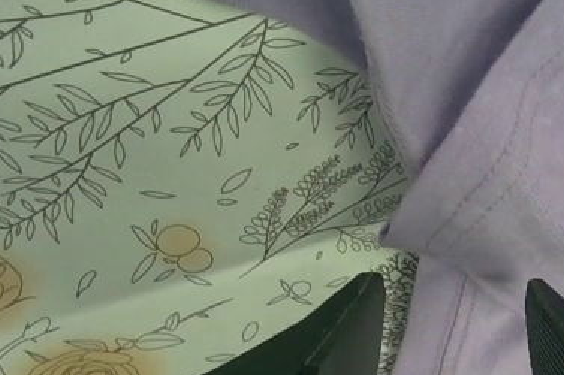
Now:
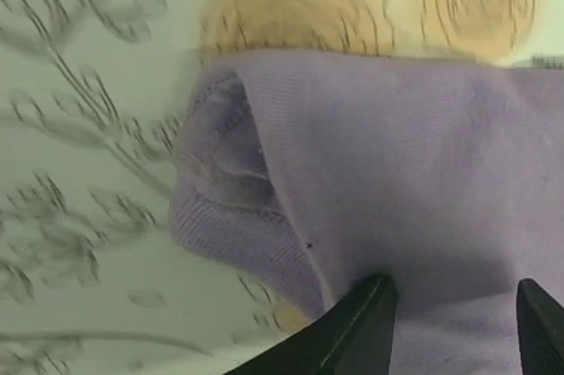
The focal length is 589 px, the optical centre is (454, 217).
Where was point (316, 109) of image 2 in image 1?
out of view
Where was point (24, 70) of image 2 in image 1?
out of view
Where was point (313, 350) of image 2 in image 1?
on the gripper
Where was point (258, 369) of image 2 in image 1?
on the gripper
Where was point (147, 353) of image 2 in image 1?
out of view
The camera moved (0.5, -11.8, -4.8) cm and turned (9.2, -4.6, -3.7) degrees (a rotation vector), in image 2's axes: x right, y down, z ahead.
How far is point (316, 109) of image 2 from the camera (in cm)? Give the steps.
In image 1: out of view, so can't triangulate
Depth ≈ 12.3 cm
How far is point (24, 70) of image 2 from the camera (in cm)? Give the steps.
In image 1: out of view, so can't triangulate
Depth ≈ 11.2 cm
